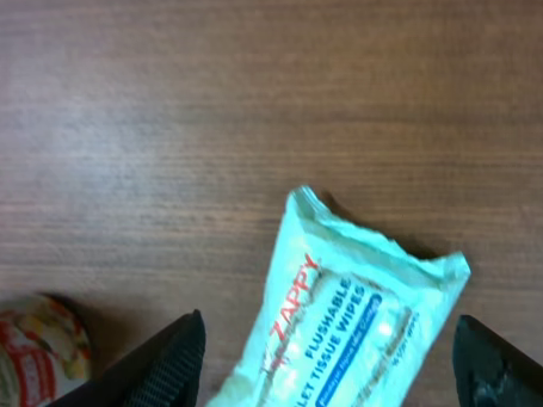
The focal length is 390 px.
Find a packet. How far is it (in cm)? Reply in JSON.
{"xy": [359, 300], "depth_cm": 14.3}
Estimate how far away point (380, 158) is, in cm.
17.6
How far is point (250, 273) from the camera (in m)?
0.177
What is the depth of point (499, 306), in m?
0.168
